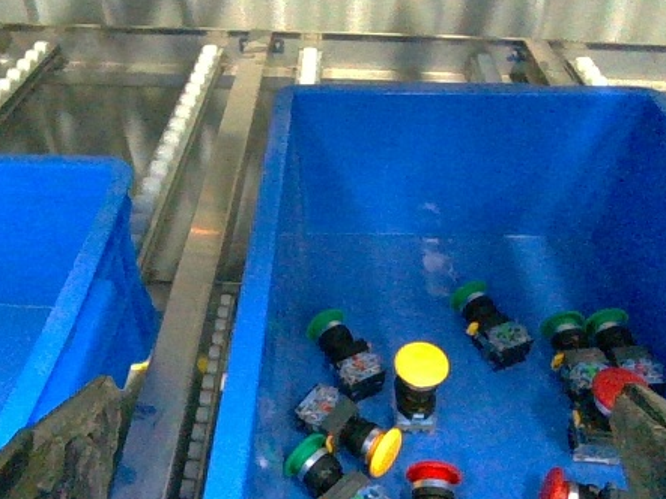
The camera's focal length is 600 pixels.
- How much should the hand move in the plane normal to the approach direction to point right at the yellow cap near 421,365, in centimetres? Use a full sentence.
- The in-plane displacement from the gripper axis to the yellow cap near 421,365 amounts to 8.3 cm right and 23.6 cm down.
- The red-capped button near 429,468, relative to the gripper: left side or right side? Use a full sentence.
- The red-capped button near 429,468 is positioned to the gripper's right.
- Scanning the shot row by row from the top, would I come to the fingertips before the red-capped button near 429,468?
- Yes.
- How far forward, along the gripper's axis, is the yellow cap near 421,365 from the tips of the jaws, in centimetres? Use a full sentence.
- To be level with the yellow cap near 421,365, the gripper must still advance 29.3 cm.
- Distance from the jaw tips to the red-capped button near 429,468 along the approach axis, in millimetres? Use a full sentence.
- The forward offset of the red-capped button near 429,468 from the gripper's fingertips along the tool axis is 223 mm.
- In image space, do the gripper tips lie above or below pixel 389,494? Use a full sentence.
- In the 2D image, the gripper tips are above pixel 389,494.
